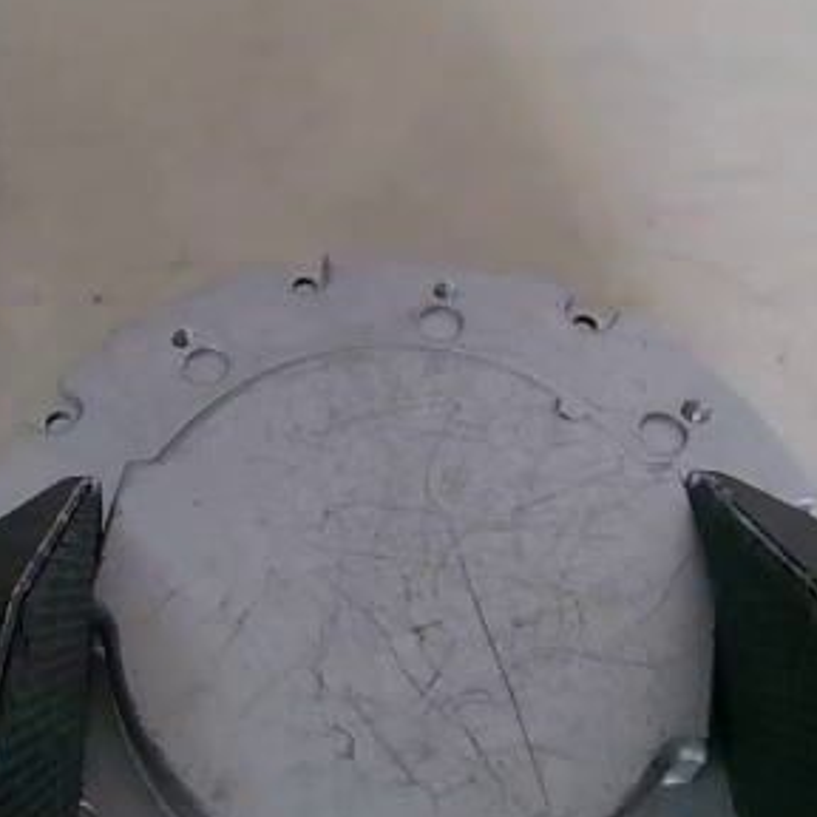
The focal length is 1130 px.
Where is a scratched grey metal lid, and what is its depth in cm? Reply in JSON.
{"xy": [407, 599], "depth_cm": 10.0}
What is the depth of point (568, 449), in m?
0.108
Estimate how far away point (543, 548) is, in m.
0.102
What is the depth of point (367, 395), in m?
0.114
